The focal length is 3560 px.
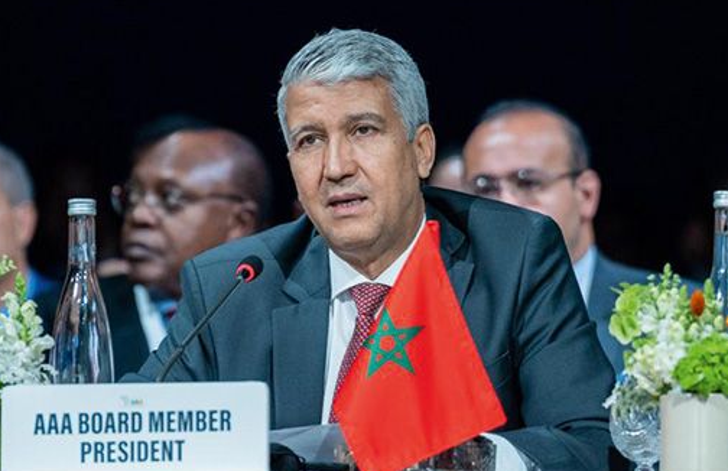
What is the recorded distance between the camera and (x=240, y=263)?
5722 mm

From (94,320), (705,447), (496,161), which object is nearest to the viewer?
(705,447)

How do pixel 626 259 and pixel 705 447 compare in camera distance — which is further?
pixel 626 259

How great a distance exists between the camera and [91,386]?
4422 millimetres

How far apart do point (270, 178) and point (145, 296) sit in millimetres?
611

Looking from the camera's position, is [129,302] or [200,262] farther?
[129,302]

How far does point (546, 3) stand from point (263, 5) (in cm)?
91

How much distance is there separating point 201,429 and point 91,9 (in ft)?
24.2

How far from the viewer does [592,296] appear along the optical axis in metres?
10.2

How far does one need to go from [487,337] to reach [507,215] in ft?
1.25

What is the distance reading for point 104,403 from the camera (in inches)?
174

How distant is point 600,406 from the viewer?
560cm

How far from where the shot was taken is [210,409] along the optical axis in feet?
14.4

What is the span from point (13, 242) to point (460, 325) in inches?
244

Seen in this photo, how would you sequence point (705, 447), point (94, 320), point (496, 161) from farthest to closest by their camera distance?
1. point (496, 161)
2. point (94, 320)
3. point (705, 447)

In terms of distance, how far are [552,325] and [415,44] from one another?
5632mm

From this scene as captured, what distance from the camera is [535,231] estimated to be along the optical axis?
19.9ft

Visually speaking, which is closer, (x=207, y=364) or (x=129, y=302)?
(x=207, y=364)

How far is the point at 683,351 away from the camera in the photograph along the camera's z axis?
4610 mm

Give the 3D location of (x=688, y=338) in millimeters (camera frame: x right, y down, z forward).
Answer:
(423, 135, 4645)

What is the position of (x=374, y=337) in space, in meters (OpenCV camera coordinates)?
(0.02, 0.15, 5.19)

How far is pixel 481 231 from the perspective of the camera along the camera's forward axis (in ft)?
20.2

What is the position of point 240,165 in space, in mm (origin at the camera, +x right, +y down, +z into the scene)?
(-381, -216, 10988)
